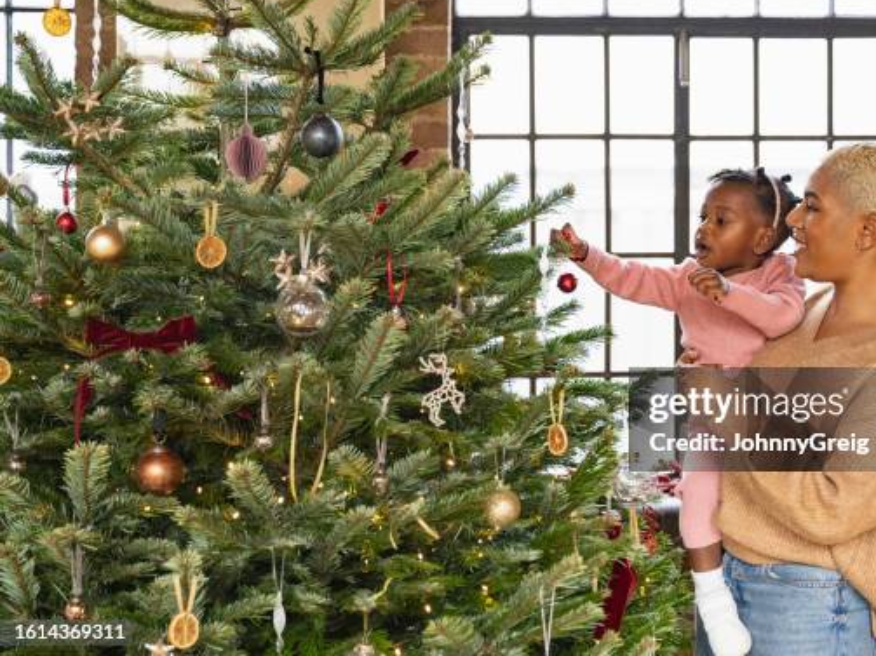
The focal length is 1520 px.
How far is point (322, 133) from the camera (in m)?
1.905
